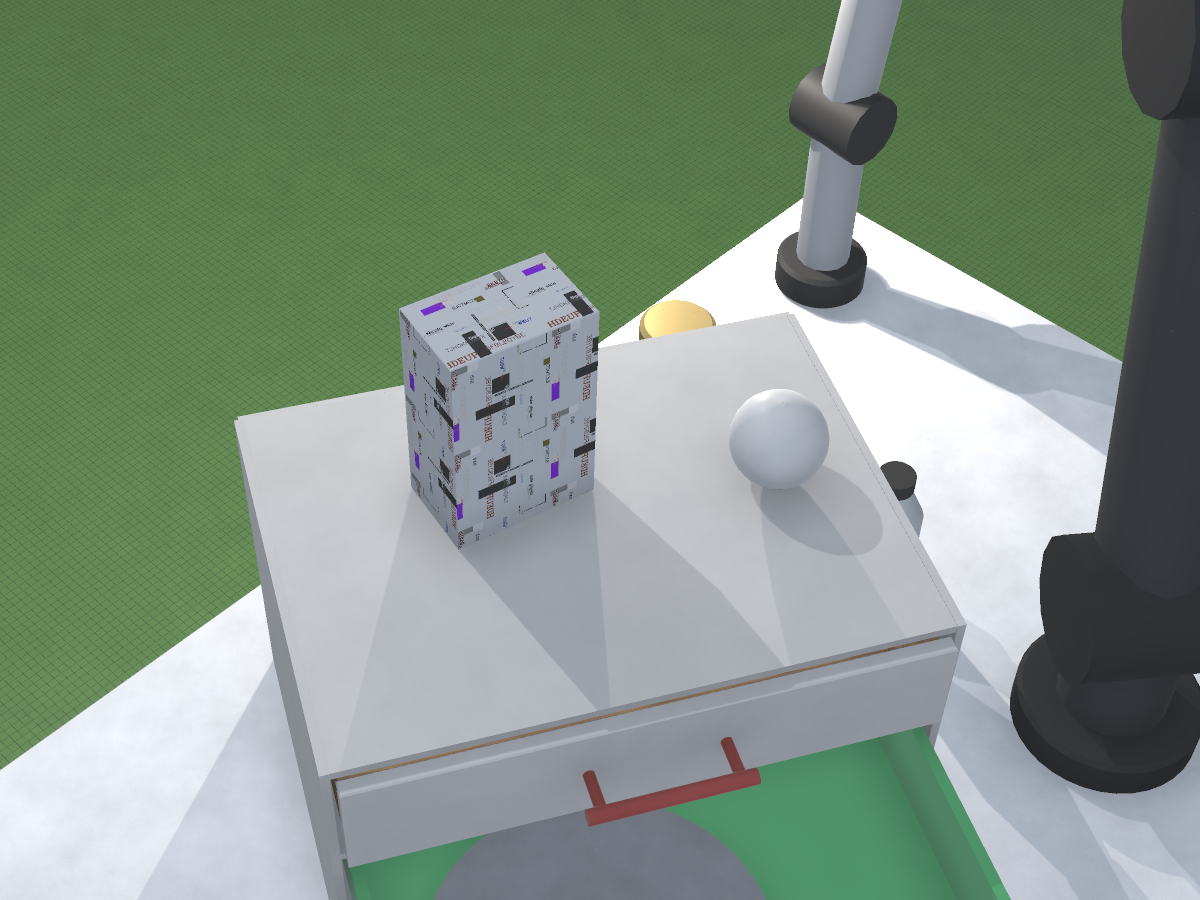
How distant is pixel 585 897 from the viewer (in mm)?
1232

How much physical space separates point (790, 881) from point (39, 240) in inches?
80.27

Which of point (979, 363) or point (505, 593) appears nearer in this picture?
point (505, 593)

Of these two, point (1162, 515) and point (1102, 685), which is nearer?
point (1162, 515)

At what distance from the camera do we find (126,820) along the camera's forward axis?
1381 mm

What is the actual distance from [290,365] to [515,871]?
160.2cm

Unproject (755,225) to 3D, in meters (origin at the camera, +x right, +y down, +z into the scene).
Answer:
(0.248, -0.357, 2.986)

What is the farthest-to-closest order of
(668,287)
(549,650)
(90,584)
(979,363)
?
(668,287), (90,584), (979,363), (549,650)

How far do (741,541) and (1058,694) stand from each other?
35.7 centimetres

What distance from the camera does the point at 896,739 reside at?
129.4cm

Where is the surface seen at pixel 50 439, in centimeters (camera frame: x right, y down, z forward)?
(-76.8, -1.5, 262.3)

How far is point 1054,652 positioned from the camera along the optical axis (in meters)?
1.39

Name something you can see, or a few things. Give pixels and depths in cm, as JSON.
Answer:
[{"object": "ball", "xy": [779, 439], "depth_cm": 121.3}]

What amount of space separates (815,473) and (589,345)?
7.44 inches

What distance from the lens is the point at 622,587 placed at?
1.20 metres

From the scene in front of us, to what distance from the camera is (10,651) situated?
236.6cm

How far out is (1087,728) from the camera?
1417mm

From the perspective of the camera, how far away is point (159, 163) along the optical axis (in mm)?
3058
